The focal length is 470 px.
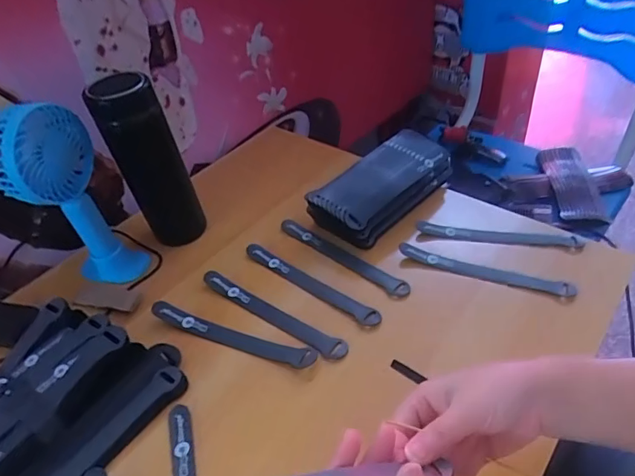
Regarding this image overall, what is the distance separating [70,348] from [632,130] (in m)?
1.064

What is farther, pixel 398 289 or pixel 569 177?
pixel 569 177

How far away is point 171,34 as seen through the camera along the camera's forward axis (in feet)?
2.524

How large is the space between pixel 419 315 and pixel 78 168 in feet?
1.462

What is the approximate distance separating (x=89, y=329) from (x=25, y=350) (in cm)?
6.7

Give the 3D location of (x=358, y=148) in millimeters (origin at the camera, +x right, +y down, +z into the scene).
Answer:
(128, -272, 1415)

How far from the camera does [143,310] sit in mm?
558

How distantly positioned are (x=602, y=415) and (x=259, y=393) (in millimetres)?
293

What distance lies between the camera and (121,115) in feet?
1.822

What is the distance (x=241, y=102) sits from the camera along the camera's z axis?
0.927 m

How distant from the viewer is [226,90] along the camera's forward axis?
0.900m

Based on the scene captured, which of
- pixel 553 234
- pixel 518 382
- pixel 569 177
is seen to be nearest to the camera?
pixel 518 382

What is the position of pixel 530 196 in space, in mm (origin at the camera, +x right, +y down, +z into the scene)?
(388, -76, 820)

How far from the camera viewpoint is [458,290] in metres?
0.545

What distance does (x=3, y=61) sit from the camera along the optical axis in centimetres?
62.8

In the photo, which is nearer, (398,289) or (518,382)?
(518,382)

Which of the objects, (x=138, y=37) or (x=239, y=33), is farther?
(x=239, y=33)

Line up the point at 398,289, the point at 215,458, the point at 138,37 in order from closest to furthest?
the point at 215,458
the point at 398,289
the point at 138,37

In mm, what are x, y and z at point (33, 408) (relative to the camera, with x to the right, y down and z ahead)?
(-262, 158, 456)

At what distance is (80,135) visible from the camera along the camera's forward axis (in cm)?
59.4

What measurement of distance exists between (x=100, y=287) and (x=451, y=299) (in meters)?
0.437

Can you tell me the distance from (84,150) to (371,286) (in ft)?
1.291

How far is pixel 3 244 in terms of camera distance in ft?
2.126
